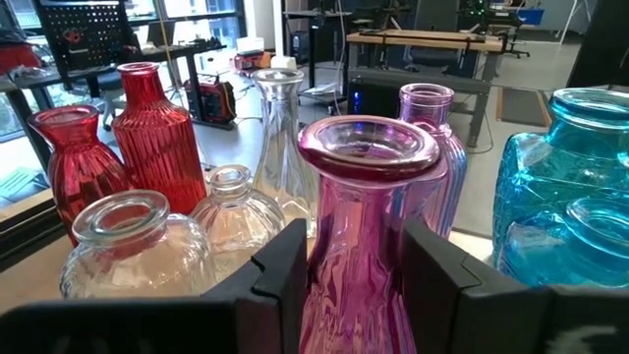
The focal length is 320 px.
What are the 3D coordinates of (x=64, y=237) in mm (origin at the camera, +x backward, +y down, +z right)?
(-261, 50, -213)

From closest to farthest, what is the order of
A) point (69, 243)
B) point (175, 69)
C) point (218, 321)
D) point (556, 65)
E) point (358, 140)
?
1. point (218, 321)
2. point (358, 140)
3. point (69, 243)
4. point (175, 69)
5. point (556, 65)

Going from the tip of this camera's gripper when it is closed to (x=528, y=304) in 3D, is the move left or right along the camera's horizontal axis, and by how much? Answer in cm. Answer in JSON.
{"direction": "right", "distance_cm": 1.9}

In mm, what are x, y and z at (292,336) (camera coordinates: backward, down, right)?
(-75, 38, -7)

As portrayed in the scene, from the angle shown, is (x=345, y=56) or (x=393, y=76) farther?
(x=345, y=56)

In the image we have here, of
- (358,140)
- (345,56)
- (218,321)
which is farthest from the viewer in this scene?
(345,56)

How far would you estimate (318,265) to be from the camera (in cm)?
9.2

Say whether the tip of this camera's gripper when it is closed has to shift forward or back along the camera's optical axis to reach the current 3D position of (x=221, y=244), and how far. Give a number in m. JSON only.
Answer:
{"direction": "forward", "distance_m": 0.073}

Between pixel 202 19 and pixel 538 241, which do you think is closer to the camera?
pixel 538 241

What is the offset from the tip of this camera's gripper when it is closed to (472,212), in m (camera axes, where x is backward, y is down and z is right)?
(-1.833, 0.198, 0.910)

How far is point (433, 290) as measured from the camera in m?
0.074

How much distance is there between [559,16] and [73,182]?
6.395 meters

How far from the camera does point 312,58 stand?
352.4 centimetres

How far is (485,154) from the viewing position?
2.618 meters

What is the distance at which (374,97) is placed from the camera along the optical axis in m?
2.728

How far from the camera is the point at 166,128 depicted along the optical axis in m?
0.249

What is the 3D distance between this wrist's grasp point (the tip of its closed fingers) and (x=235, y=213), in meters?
0.103

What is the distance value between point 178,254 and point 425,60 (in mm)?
3706

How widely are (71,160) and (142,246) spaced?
0.120 m

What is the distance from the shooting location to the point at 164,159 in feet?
0.843

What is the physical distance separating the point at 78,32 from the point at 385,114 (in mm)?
2158

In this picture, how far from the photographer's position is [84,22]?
68.54 inches

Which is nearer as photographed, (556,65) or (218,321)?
(218,321)

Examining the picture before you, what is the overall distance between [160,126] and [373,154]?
217 mm

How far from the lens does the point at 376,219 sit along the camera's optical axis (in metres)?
0.081

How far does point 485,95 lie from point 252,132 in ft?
6.819

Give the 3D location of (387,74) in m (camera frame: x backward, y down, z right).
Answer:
(-2.809, -0.908, 0.584)
